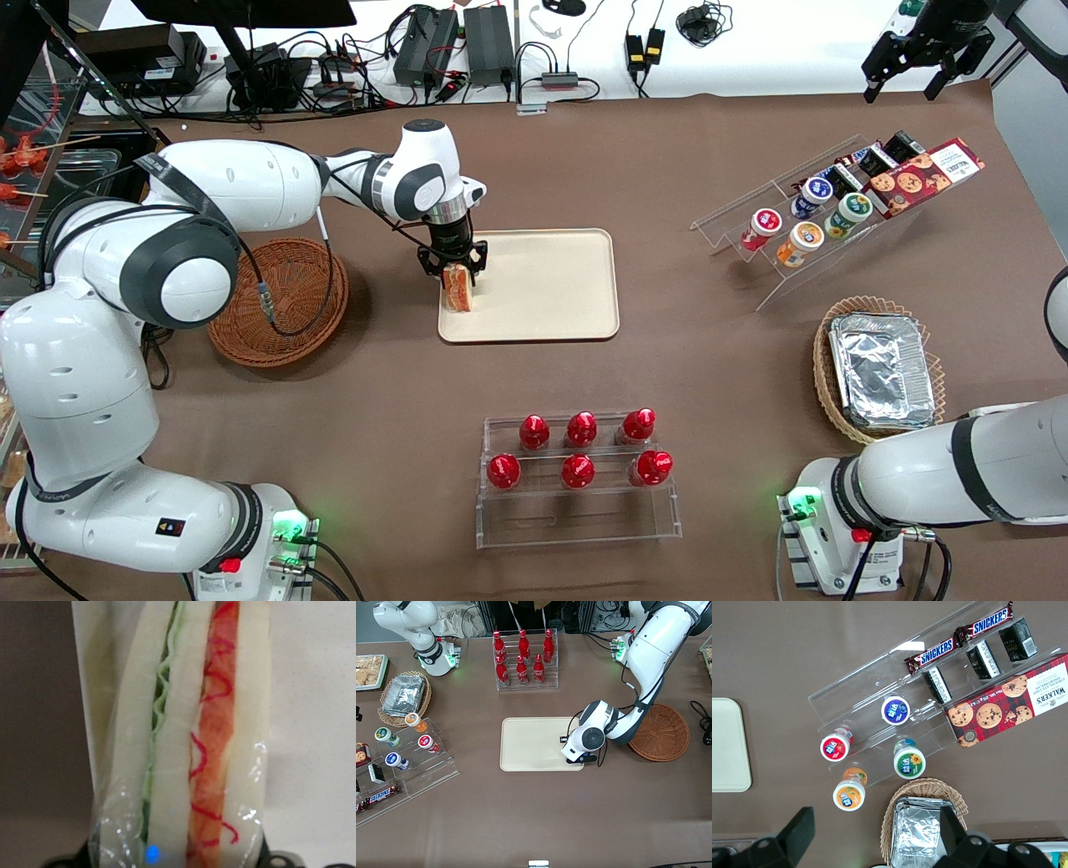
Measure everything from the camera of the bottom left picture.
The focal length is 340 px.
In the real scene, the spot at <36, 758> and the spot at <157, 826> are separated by 10.4 centimeters, point to point.
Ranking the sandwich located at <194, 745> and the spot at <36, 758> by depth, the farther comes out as the spot at <36, 758>.
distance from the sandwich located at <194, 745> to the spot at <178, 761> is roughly 0.7 centimeters
